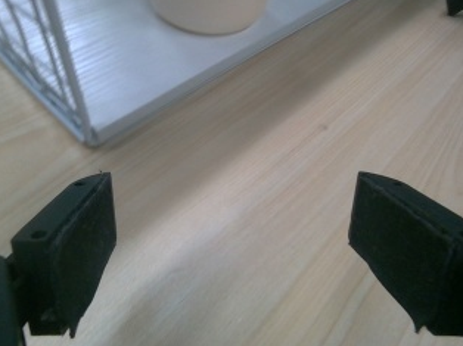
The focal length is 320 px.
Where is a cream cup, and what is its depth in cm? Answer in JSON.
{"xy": [208, 12], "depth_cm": 20.7}
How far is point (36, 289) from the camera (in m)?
0.065
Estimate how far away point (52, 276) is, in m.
0.064
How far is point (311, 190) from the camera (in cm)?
16.9
